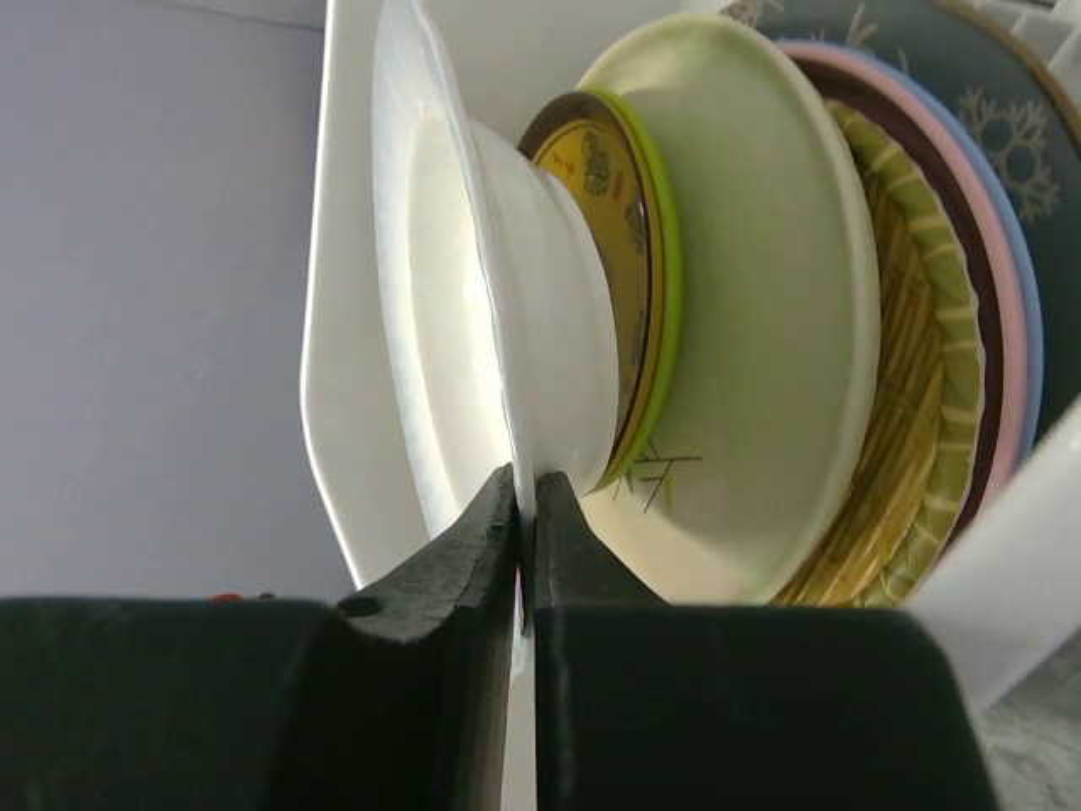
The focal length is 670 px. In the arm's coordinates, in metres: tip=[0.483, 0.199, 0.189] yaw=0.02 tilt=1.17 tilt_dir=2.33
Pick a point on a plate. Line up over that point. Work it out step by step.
Plate: at (733, 490)
Spot straight below the gripper: (759, 449)
Error right in the image ≈ -0.011 m
Error up in the image ≈ -0.016 m
Image right, in the arm's axes = (cos(yaw), sin(yaw)) = (cos(0.02), sin(0.02)) = (1.000, 0.020)
Image up, in the arm's axes = (-sin(yaw), cos(yaw)) = (-0.020, 1.000)
Move = error right * image right + error up * image up = -0.011 * (1.000, 0.020) + (-0.016) * (-0.020, 1.000) = (-0.011, -0.016) m
Goal = tip + move = (0.483, 0.199) + (-0.011, -0.016) = (0.472, 0.183) m
Distance to move = sqrt((-0.011)^2 + (-0.016)^2) = 0.019 m
Lined up before the move (within 0.02 m)? 0.019 < 0.02, so yes
